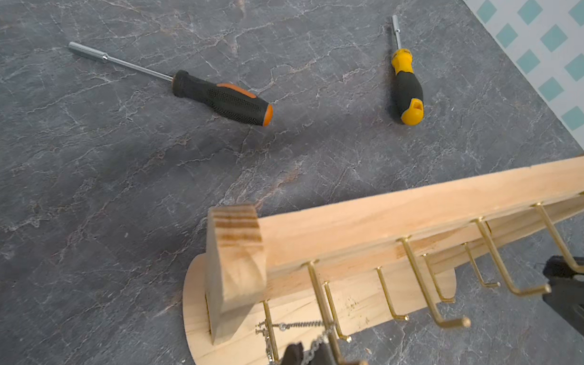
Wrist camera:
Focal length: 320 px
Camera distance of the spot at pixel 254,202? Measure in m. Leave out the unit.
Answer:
0.30
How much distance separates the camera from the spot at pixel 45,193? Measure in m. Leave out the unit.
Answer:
0.26
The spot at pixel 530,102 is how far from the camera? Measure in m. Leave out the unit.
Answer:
0.49
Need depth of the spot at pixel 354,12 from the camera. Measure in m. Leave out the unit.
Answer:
0.47
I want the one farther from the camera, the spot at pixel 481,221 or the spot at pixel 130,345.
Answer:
spot at pixel 130,345
